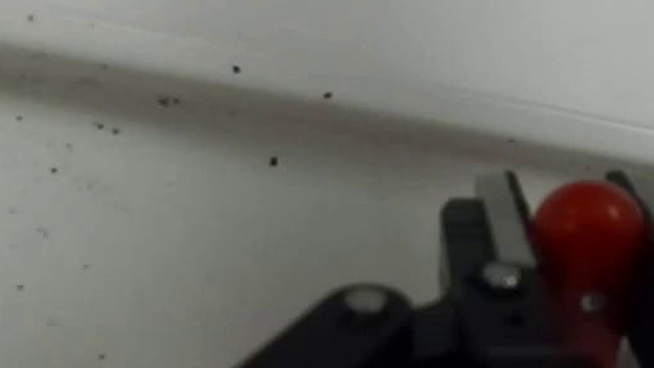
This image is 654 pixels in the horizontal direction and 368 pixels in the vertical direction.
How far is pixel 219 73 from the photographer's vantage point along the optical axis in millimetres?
243

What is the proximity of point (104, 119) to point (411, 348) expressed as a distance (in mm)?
160

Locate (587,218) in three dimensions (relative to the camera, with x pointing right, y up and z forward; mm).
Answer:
(42, -6, 148)

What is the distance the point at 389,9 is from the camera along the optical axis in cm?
28.3

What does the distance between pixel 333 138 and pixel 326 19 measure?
0.037m

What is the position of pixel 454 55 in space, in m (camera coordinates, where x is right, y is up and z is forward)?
(0.040, 0.040, 0.287)

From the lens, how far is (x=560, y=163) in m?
0.278

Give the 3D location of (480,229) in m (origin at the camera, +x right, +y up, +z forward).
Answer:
(0.025, -0.007, 0.149)

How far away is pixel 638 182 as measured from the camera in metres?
0.161

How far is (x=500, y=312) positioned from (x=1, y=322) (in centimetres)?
17.1

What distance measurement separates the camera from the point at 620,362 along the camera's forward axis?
6.18 inches

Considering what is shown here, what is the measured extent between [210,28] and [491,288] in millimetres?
167

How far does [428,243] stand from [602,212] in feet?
0.435

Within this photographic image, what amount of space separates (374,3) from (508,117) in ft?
0.181

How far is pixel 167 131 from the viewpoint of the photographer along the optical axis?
263 millimetres

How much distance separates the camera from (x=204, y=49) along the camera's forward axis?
0.243m

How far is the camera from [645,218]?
0.497ft

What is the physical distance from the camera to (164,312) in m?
0.262
